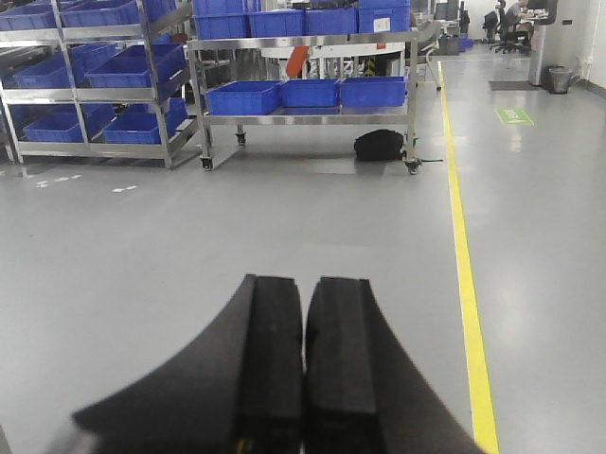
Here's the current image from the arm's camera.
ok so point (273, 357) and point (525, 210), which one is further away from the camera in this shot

point (525, 210)

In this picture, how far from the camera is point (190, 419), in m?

0.06

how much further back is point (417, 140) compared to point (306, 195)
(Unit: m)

0.99

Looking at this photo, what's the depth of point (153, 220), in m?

2.45

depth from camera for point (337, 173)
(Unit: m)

3.01

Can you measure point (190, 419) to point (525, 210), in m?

2.62

